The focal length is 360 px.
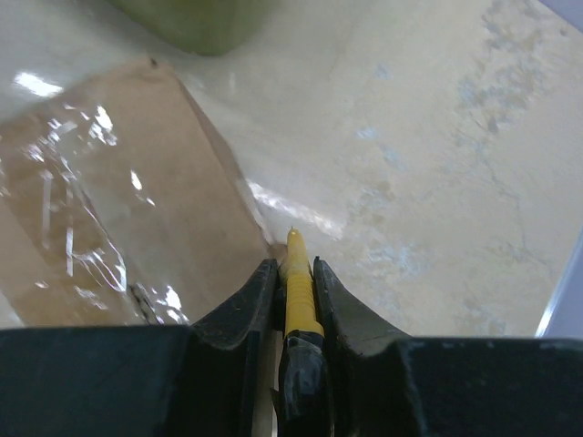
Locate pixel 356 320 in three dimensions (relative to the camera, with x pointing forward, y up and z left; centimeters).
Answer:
(8.8, -2.4, -1.4)

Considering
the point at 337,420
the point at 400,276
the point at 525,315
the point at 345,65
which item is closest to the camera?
the point at 337,420

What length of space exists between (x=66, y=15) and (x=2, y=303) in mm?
273

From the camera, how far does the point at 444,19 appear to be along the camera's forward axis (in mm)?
407

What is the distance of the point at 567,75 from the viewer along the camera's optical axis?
44.8 centimetres

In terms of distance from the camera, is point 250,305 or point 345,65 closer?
point 250,305

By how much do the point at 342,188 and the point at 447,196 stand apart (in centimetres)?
13.1

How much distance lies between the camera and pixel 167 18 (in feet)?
0.875

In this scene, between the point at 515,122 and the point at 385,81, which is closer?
the point at 385,81

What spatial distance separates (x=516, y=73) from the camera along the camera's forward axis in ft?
1.416

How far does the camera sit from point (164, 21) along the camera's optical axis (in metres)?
0.277

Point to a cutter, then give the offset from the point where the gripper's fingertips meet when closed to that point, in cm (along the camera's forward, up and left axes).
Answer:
[299,291], offset (-3.9, -0.3, -0.2)

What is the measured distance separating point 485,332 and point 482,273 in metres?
0.077

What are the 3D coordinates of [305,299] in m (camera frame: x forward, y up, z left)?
(0.106, -0.022, -0.002)

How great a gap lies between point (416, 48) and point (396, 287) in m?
0.273

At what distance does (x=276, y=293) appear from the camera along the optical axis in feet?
0.371

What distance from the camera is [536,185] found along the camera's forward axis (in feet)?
1.472

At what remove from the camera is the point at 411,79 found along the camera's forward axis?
0.403 metres
